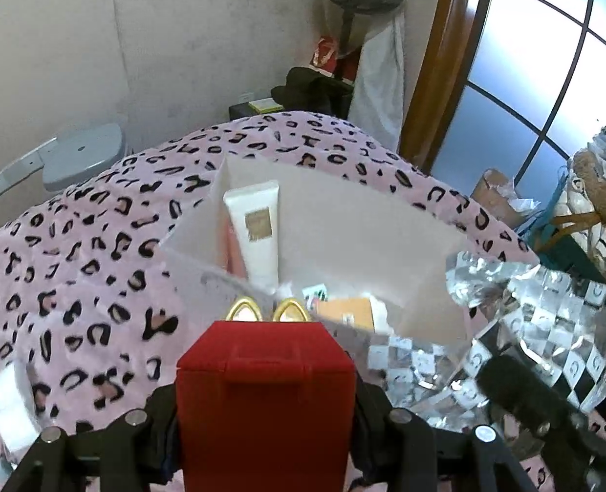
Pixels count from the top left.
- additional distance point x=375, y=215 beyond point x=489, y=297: 10.8 centimetres.
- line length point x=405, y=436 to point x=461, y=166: 149.8 centimetres.
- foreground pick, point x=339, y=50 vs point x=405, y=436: Point x=405, y=436.
